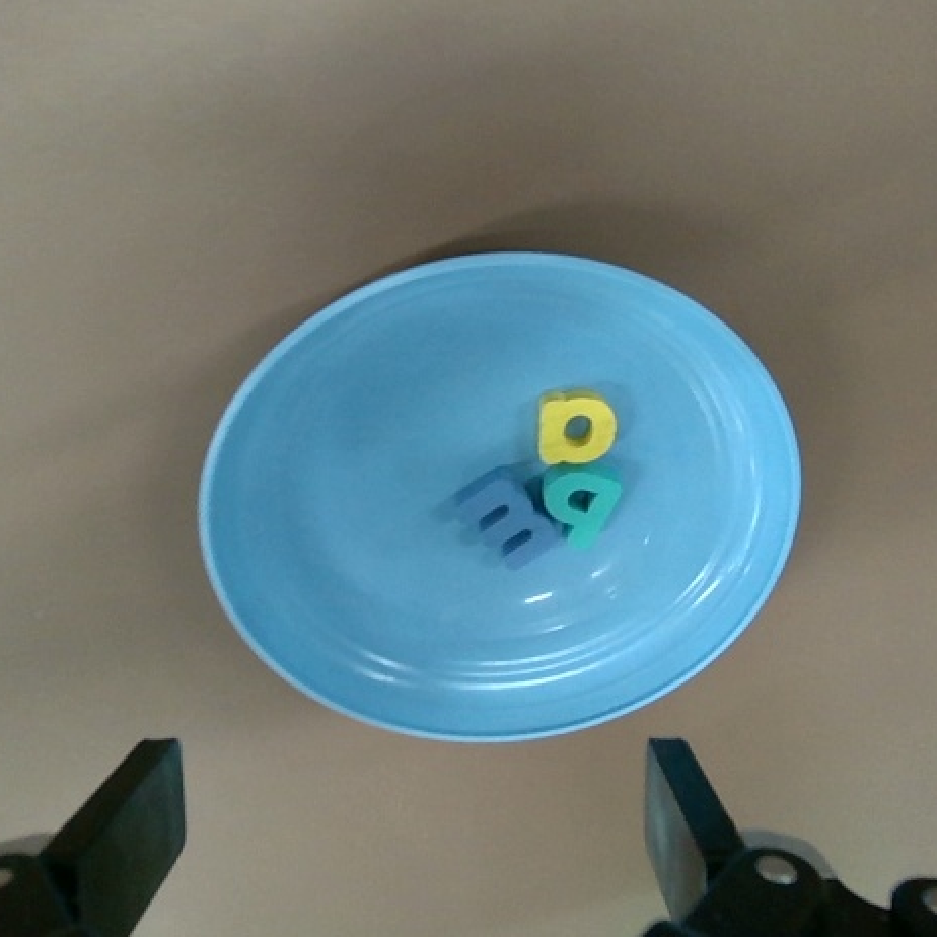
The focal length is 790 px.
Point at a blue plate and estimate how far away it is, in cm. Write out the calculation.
Position in the image: (404, 390)
Opposite edges: (201, 496), (798, 496)
Apparent span = 798 - 201 = 597 px
True span ≈ 19.1 cm
Depth = focal length · true span / apparent span = 790 · 19.1 / 597 = 25.3 cm
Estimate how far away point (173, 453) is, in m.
0.262
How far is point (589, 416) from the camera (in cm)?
25.1
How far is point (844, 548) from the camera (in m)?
0.299
